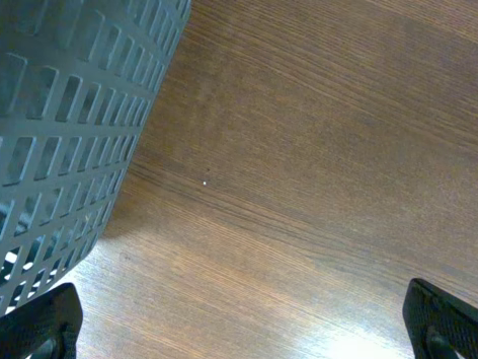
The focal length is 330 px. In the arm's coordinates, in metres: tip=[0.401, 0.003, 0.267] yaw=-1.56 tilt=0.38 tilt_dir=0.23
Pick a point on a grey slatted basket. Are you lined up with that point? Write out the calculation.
Grey slatted basket: pixel (43, 74)
Going straight down, the gripper lands at: (265, 194)
Gap right in the image ≈ -0.100 m
Gap up in the image ≈ 0.078 m
Image right, in the arm's axes = (cos(yaw), sin(yaw)) = (cos(-1.56), sin(-1.56)) = (0.011, -1.000)
Image up, in the arm's axes = (-sin(yaw), cos(yaw)) = (1.000, 0.011)
Move = gap right × image right + gap up × image up = -0.100 × (0.011, -1.000) + 0.078 × (1.000, 0.011) = (0.077, 0.101) m
New position = tip + move = (0.401, 0.003) + (0.077, 0.101) = (0.478, 0.104) m
Length of the move = √(0.077² + 0.101²) = 0.127 m
Lined up (within 0.02 m)? 0.127 ≥ 0.02, so no
